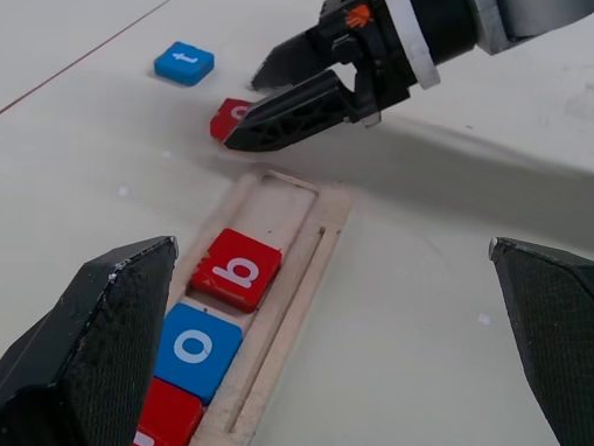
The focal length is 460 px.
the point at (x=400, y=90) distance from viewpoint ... 229 millimeters.
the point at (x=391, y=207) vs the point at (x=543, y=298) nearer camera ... The point at (x=543, y=298).
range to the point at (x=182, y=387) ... 161 millimeters.
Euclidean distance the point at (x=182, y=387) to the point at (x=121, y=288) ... 101 millimeters.
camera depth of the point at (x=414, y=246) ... 220 millimeters.
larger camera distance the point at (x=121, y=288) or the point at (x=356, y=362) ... The point at (x=356, y=362).
